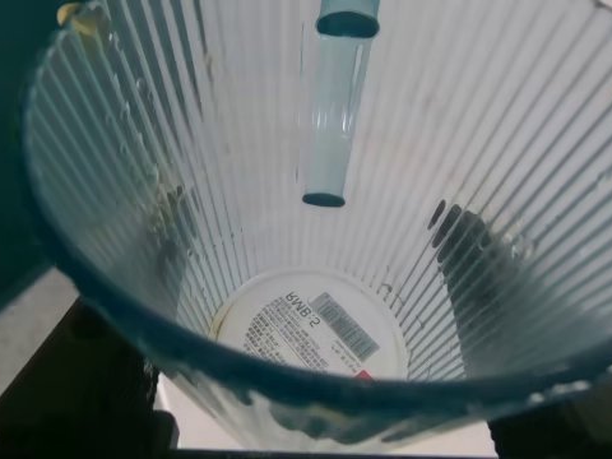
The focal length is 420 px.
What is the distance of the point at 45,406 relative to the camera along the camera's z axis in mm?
61

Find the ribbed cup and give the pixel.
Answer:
(356, 255)

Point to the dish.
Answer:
(311, 236)

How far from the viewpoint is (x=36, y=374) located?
0.07m

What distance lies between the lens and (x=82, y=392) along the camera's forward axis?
0.06 metres

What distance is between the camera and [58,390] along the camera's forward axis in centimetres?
6.4

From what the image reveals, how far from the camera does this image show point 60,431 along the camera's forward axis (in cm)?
6.0
